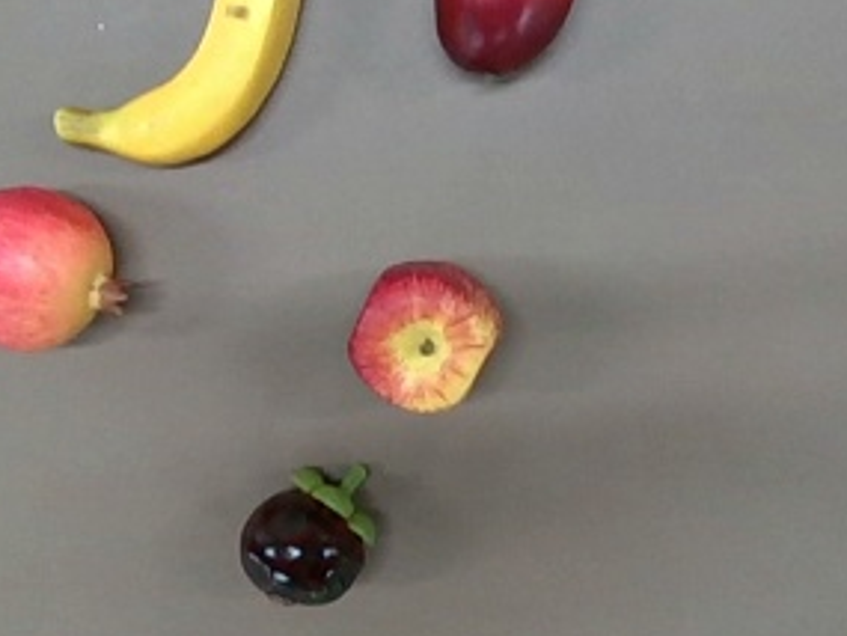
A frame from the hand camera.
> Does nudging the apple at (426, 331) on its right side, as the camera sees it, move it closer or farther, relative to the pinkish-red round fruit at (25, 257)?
closer
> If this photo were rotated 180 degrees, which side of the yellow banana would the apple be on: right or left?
left
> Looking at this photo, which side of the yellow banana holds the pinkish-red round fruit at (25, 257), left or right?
left
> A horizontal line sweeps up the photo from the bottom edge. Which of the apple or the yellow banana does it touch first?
the apple
